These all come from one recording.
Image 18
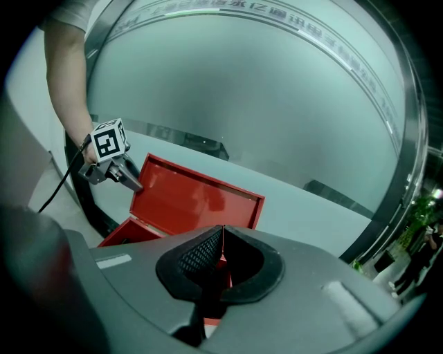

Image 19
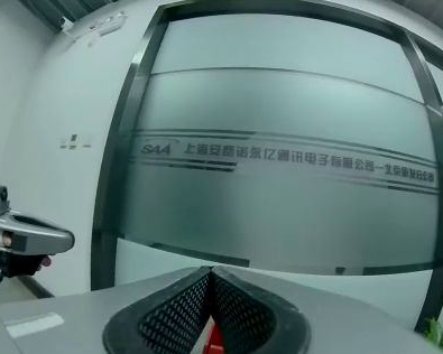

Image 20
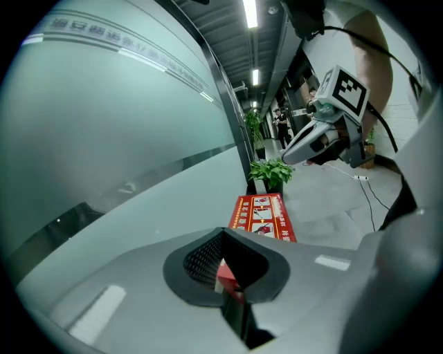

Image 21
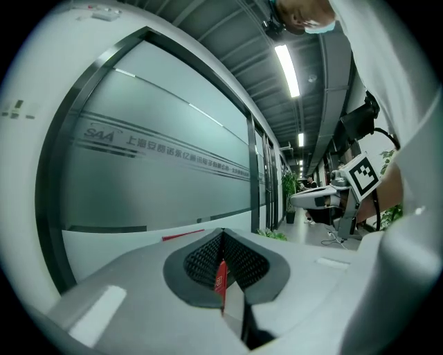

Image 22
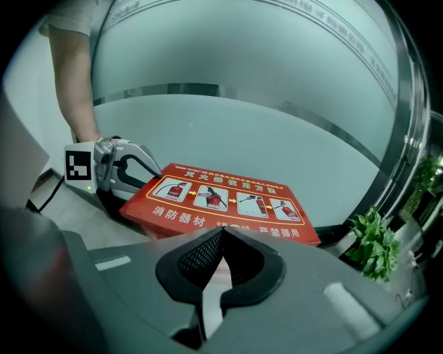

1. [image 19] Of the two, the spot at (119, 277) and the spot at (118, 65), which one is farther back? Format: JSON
{"answer": "spot at (118, 65)"}
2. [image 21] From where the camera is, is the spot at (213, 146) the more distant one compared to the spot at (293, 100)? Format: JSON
{"answer": false}
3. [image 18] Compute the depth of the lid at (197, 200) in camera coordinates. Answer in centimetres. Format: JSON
{"answer_cm": 27}
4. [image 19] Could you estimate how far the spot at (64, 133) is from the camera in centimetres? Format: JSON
{"answer_cm": 88}
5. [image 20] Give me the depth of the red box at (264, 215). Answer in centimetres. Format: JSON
{"answer_cm": 32}
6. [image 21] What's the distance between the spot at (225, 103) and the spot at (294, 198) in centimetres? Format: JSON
{"answer_cm": 158}
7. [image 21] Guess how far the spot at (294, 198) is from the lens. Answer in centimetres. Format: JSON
{"answer_cm": 20}
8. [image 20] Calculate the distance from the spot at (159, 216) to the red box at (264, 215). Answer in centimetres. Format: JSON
{"answer_cm": 31}
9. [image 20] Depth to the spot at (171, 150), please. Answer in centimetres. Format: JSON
{"answer_cm": 31}
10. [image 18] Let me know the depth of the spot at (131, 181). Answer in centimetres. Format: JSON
{"answer_cm": 21}
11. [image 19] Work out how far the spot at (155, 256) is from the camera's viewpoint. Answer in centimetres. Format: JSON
{"answer_cm": 77}
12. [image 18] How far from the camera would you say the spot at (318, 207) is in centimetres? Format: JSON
{"answer_cm": 30}
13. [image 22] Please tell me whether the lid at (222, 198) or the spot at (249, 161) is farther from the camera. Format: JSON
{"answer": "spot at (249, 161)"}
